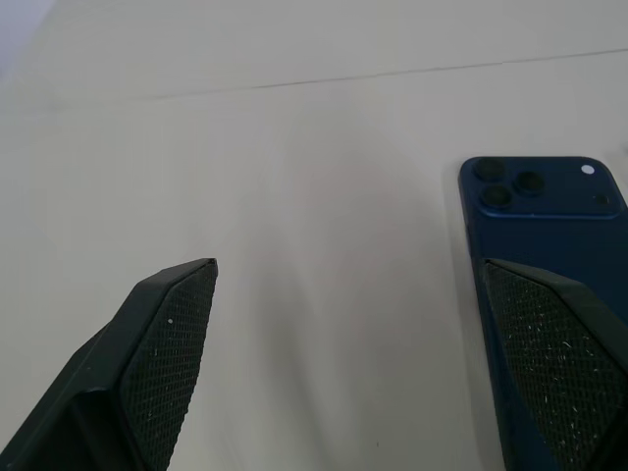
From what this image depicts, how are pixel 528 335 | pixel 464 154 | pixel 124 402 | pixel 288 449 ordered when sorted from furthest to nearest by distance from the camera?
1. pixel 464 154
2. pixel 288 449
3. pixel 528 335
4. pixel 124 402

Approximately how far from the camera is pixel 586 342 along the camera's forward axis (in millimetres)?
64

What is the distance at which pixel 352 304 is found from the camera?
0.610 ft

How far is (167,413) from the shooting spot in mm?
69

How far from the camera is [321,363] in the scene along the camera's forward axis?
0.563 ft

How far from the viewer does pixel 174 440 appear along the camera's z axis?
0.072 meters

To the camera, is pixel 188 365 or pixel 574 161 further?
pixel 574 161

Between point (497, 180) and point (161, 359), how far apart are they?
193 millimetres

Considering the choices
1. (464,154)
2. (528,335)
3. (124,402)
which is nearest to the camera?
(124,402)

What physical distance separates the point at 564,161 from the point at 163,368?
0.223 metres

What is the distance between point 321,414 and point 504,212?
0.131 m

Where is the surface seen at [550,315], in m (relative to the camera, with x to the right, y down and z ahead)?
(0.045, 0.015, 0.074)

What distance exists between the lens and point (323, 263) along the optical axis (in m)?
0.199

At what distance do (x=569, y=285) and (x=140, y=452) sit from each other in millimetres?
83

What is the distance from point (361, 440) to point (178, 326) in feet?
0.358

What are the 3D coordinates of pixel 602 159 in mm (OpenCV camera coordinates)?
(170, -46, 225)

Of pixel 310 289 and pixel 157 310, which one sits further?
pixel 310 289

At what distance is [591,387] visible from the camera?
0.062 m

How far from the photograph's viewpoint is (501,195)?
0.198 metres

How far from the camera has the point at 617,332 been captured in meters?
0.063

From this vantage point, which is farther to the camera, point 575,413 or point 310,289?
point 310,289

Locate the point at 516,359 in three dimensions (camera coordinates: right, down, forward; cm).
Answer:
(4.4, 2.7, 8.4)
